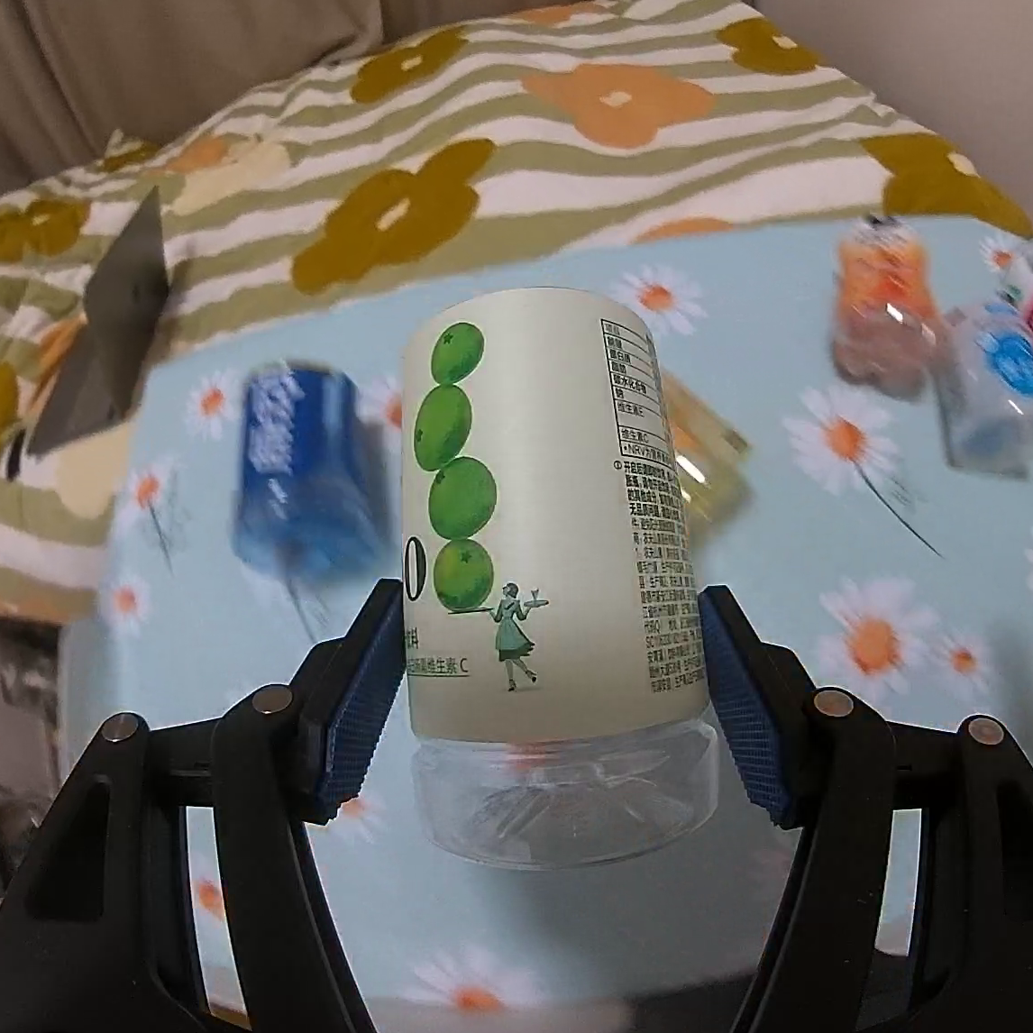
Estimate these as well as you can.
[request] What is the distance between the camera and the blue cup at 313,468? Reply in plain English.
[reply] As far as I can tell, the blue cup at 313,468 is 217 mm from the camera.
[request] For the log: distance between the blue cup at 313,468 and the pale green cup at 552,513? Reply in plain English.
[reply] In the real scene, the blue cup at 313,468 and the pale green cup at 552,513 are separated by 162 mm, point to point.
[request] Determine the physical width of the pale green cup at 552,513. Reply in plain English.
[reply] The breadth of the pale green cup at 552,513 is about 53 mm.
[request] Quick one: depth of the pale green cup at 552,513? Reply in plain English.
[reply] From the viewpoint of this photo, the pale green cup at 552,513 is 90 mm away.
